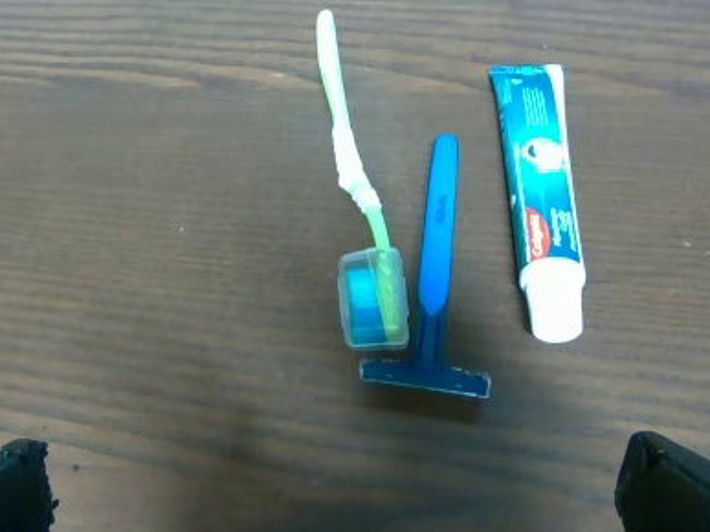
From the camera's point of view, is the spot at pixel (0,244) more than 49 centimetres away?
Answer: No.
Which is nearest the camera out of the spot at pixel (437,109) and the spot at pixel (584,358)? Tell me briefly.
Answer: The spot at pixel (584,358) is nearer the lens.
Depth of the spot at pixel (173,393) from the viewer? Tell me briefly.
Answer: 20.3 centimetres, roughly.
Next: the spot at pixel (417,241) or the spot at pixel (134,112), which is closer to the camera? Tell me briefly.
Answer: Pretty sure it's the spot at pixel (417,241).
Please tell me the depth of the spot at pixel (659,54) as seen from the camera. Tell me briefly.
Answer: 29.3 centimetres, roughly.
